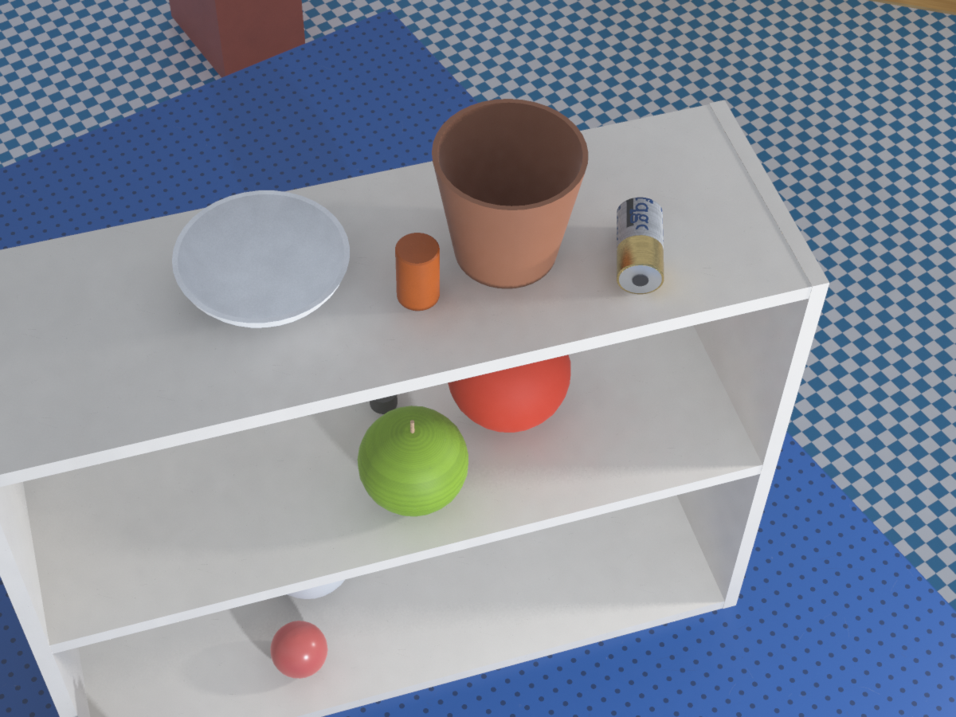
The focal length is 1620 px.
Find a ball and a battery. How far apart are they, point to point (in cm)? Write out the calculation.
Ball: pixel (299, 649), depth ≈ 111.1 cm
Battery: pixel (640, 245), depth ≈ 88.5 cm
Difference across the image ≈ 33.6 cm
Depth difference = 111.1 − 88.5 = 22.6 cm
Straight-line distance = √(difference across the image² + depth difference²) = √(33.6² + 22.6²) = 40.5 cm
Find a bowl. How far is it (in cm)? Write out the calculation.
Position in the image: (260, 258)
Opposite edges: (172, 258), (349, 258)
Size in the image = 349 − 172 = 177 px
True size ≈ 9.5 cm
Distance = focal length × true size / size in the image = 1620 × 9.5 / 177 = 86.9 cm
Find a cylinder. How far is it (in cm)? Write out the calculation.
Position in the image: (417, 271)
Opposite edges: (417, 233), (417, 310)
Size in the image = 310 − 233 = 77 px
True size ≈ 4.3 cm
Distance = focal length × true size / size in the image = 1620 × 4.3 / 77 = 90.5 cm
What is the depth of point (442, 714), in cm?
113.5
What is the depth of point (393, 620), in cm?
116.9
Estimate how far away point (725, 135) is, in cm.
97.6
